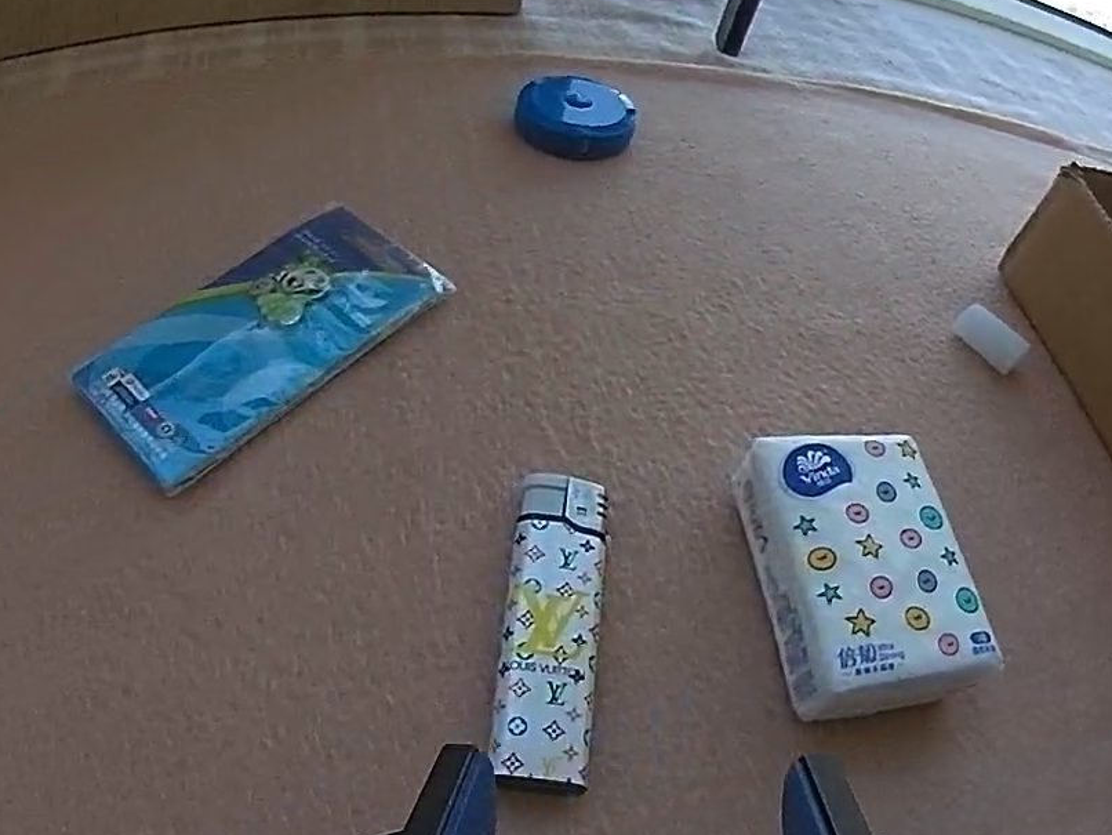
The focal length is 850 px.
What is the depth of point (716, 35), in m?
0.402
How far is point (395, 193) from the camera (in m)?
0.281
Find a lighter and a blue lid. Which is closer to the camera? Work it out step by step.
Lighter: at (552, 616), depth: about 20.4 cm
Blue lid: at (576, 118), depth: about 30.8 cm
Compare the depths: 20.4 < 30.8
Answer: lighter
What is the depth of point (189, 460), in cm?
20.5
